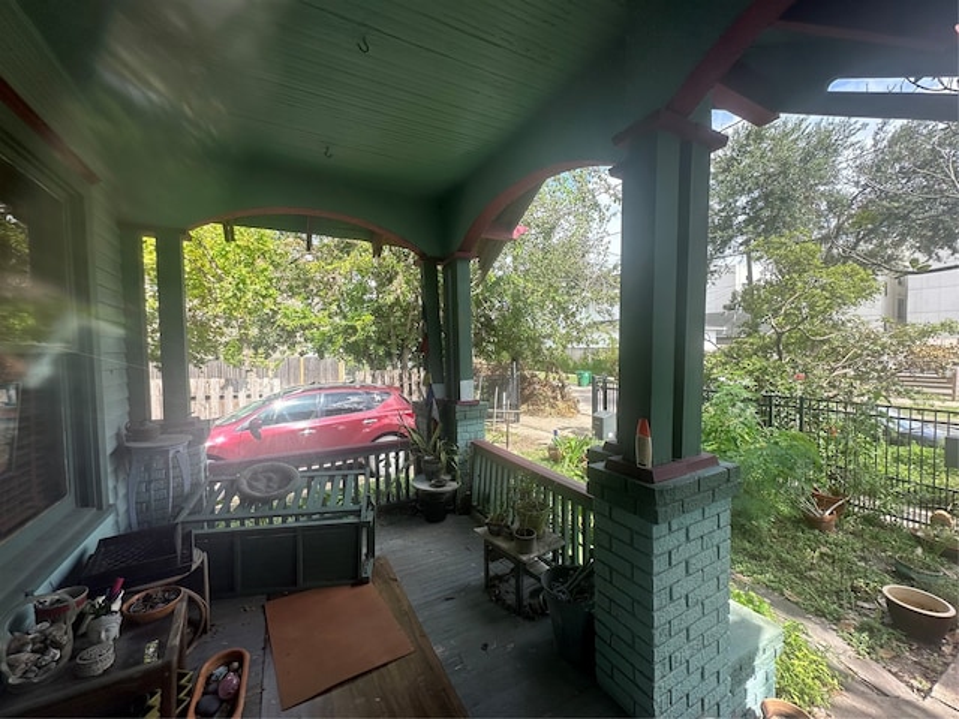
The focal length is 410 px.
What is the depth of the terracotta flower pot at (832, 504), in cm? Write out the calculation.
Edges: (810, 495), (848, 501)
Physical size ≈ 39.8 cm
Size in the image = √((848 − 810)² + (501 − 495)²) = 38 px
Depth = focal length × physical size ÷ size in the image = 410 × 39.8 ÷ 38 = 429.4 cm
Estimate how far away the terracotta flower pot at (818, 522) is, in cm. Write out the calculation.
Edges: (803, 518), (837, 519)
Physical size ≈ 33.6 cm
Size in the image = √((837 − 803)² + (519 − 518)²) = 34 px
Depth = focal length × physical size ÷ size in the image = 410 × 33.6 ÷ 34 = 405.2 cm
